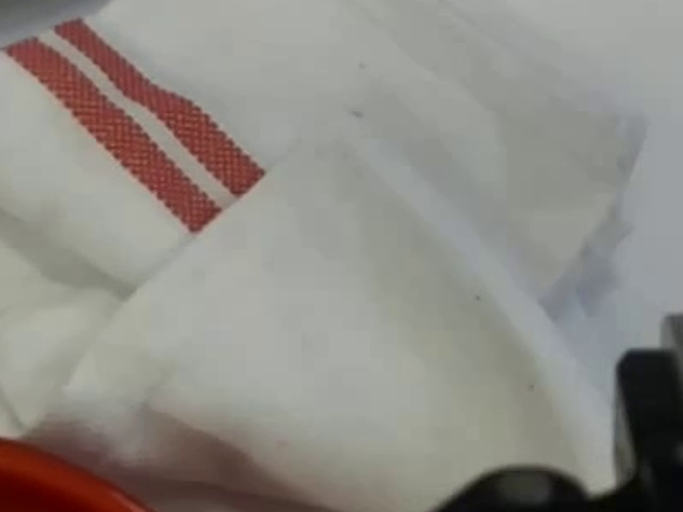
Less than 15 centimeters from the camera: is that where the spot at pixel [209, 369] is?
no
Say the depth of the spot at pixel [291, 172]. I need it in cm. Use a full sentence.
The distance from the camera to the spot at pixel [291, 172] is 29.3 centimeters.
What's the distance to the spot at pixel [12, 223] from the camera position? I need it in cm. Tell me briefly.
The depth of the spot at pixel [12, 223] is 31.5 centimeters.
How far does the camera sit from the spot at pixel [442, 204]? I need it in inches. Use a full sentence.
In camera coordinates, the spot at pixel [442, 204] has a depth of 11.3 inches.
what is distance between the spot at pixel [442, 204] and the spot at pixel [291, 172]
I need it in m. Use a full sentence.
Measured point to point, the spot at pixel [442, 204] and the spot at pixel [291, 172] are 0.035 meters apart.
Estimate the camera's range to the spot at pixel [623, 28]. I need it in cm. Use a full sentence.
Looking through the camera, the spot at pixel [623, 28] is about 35.9 centimeters away.
